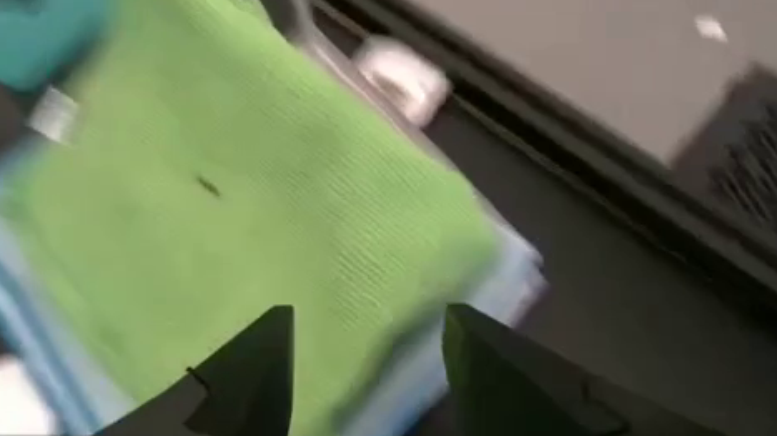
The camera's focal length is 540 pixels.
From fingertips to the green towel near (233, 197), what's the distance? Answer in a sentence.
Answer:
The gap from the gripper tips to the green towel near (233, 197) is around 0.103 m.
